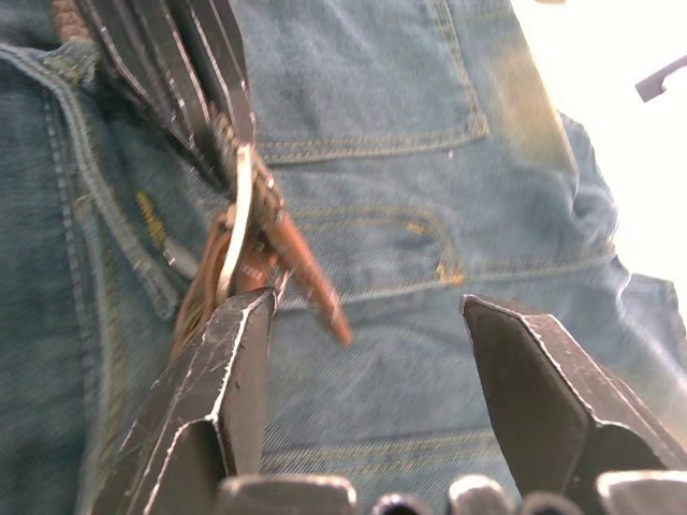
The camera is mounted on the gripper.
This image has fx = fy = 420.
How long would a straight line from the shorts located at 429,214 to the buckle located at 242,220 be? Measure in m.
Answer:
0.132
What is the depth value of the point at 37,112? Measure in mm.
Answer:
135
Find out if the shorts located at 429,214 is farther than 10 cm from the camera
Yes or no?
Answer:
yes
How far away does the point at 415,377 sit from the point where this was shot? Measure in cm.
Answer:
18.4
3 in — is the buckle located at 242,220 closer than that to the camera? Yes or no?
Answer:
no
